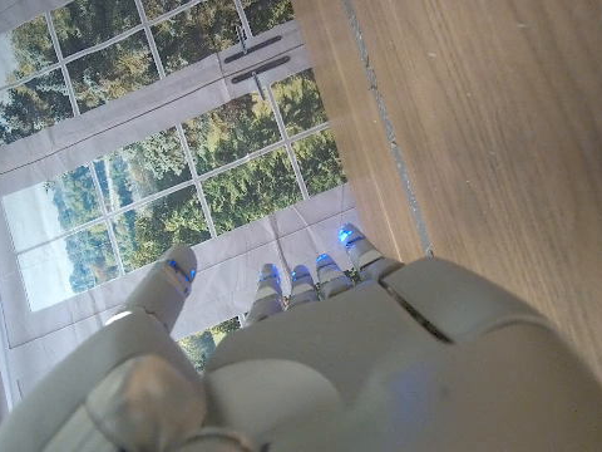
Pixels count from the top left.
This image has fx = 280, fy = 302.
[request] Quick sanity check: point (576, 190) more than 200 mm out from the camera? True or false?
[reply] false
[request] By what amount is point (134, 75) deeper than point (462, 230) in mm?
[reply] 359
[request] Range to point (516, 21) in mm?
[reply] 132
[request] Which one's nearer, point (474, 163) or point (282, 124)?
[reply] point (474, 163)
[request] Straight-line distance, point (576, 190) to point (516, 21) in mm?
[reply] 74
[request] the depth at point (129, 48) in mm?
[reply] 587
